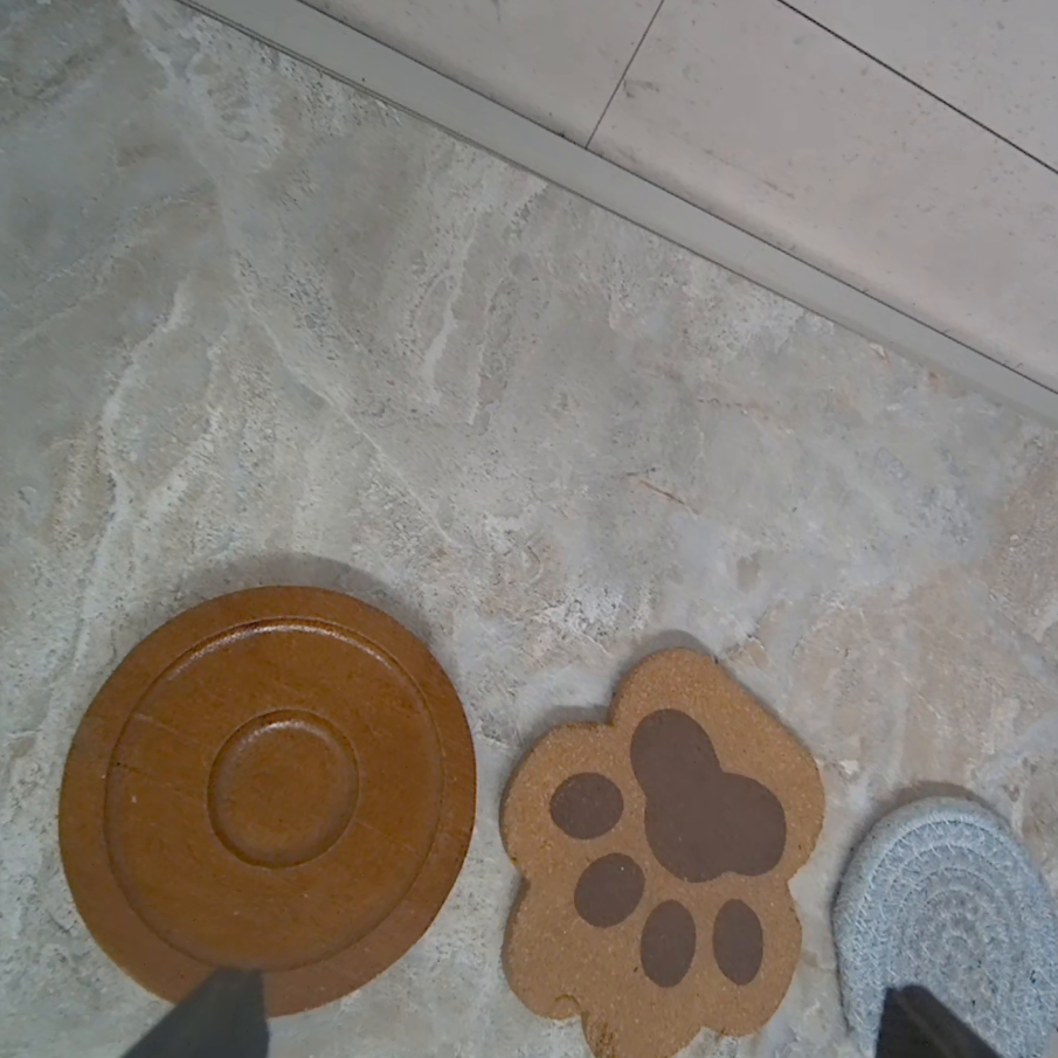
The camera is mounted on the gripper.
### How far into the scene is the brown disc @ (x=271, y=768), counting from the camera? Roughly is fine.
0.22 m

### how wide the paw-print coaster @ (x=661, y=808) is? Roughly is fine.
0.12 m

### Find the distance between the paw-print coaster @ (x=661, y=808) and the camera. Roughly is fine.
0.27 m

